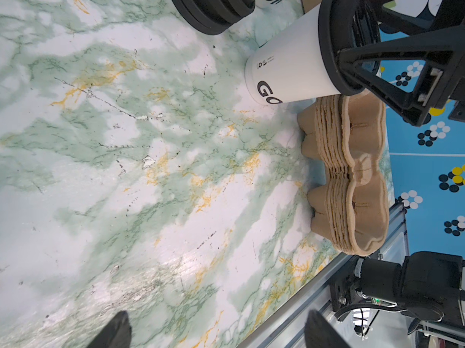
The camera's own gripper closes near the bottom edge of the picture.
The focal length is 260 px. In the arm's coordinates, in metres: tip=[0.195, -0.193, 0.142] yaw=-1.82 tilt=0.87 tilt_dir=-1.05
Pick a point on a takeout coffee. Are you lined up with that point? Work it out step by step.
Takeout coffee: pixel (291, 65)
Where the gripper would land if lowered straight down: (100, 262)
Gap right in the image ≈ 0.151 m
Gap up in the image ≈ 0.168 m
Image right, in the arm's axes = (cos(yaw), sin(yaw)) = (cos(-1.82), sin(-1.82)) = (-0.247, -0.969)
Image up, in the arm's axes = (-sin(yaw), cos(yaw)) = (0.969, -0.247)
Move = gap right × image right + gap up × image up = 0.151 × (-0.247, -0.969) + 0.168 × (0.969, -0.247) = (0.125, -0.188) m
Target = tip + move = (0.195, -0.193) + (0.125, -0.188) = (0.320, -0.381) m
Distance to move = √(0.125² + (-0.188)²) = 0.226 m
Lined up (within 0.02 m)? 0.226 ≥ 0.02, so no
